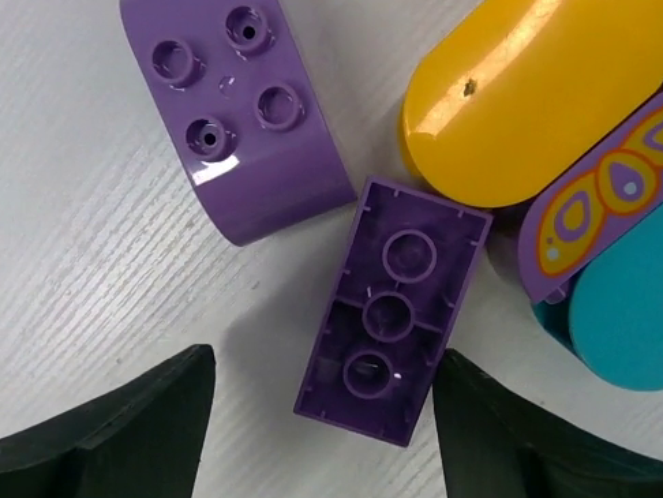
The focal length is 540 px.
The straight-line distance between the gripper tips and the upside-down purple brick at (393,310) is 0.028 m.
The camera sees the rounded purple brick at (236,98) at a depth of 0.107 m.
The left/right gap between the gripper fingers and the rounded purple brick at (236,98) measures 0.015 m left.
